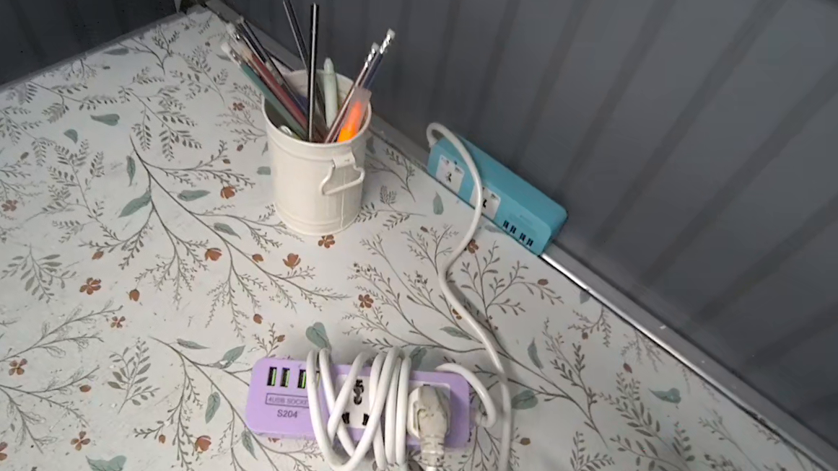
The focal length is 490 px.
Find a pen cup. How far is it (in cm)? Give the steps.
Location: (316, 172)
Opposite edges: (270, 166), (364, 176)
Apparent span = √((364 - 270)² + (176 - 166)²) = 95 px
True span ≈ 8.3 cm
Distance = focal length · true span / apparent span = 490 · 8.3 / 95 = 42.8 cm
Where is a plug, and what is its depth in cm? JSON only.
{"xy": [426, 427], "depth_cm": 31.1}
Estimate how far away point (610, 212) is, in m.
0.463
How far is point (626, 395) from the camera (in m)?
0.423
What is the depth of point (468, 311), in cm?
45.3
